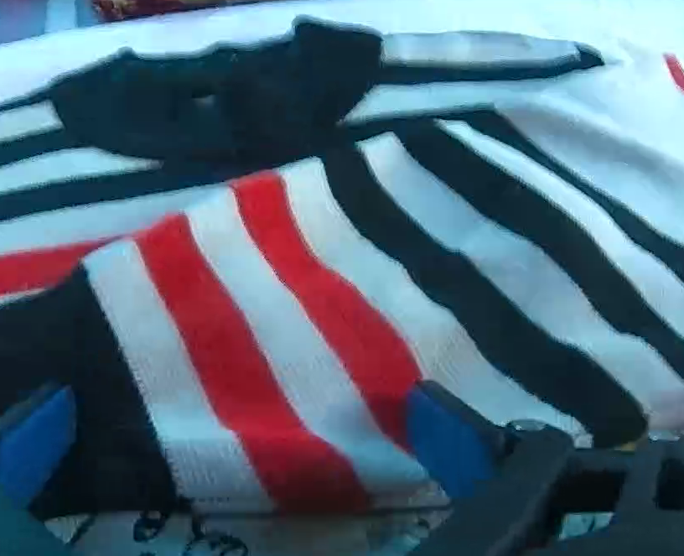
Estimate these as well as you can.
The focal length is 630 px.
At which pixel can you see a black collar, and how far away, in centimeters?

209,106, 25 centimetres

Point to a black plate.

There isn't a black plate in this view.

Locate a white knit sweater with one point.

494,215

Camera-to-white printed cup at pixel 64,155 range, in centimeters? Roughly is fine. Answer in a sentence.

I don't see the white printed cup anywhere in the frame.

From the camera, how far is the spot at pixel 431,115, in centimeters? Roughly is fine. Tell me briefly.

25 centimetres, roughly.

